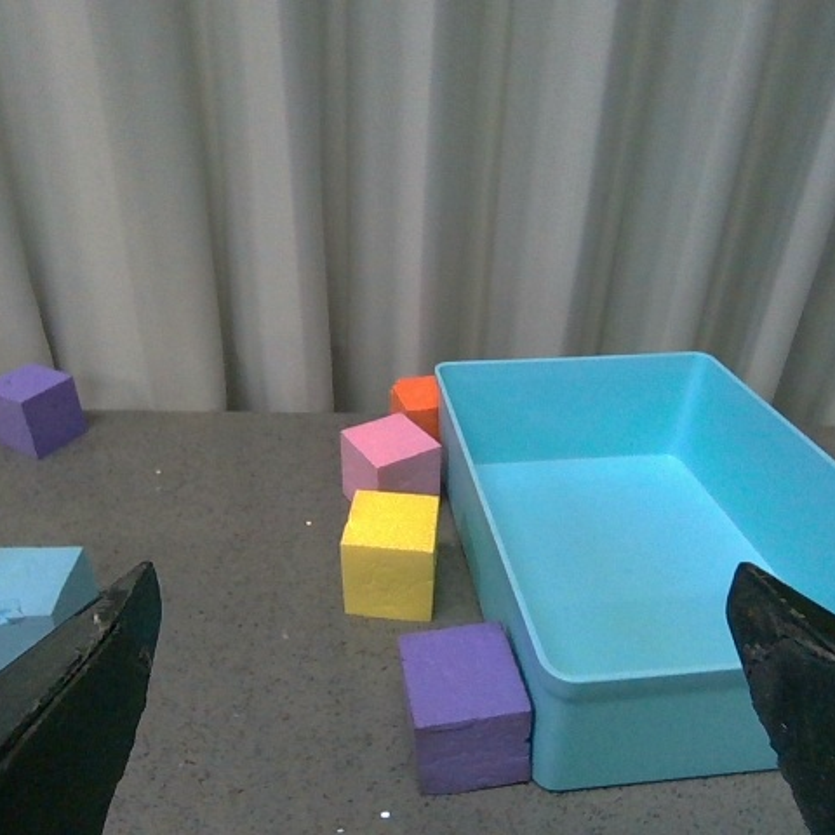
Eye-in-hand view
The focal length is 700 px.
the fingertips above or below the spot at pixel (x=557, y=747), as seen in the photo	above
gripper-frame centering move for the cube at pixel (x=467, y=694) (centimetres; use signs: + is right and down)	3.8, 21.9
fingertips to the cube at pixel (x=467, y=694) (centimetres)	27.1
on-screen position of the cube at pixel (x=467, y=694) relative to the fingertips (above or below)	below
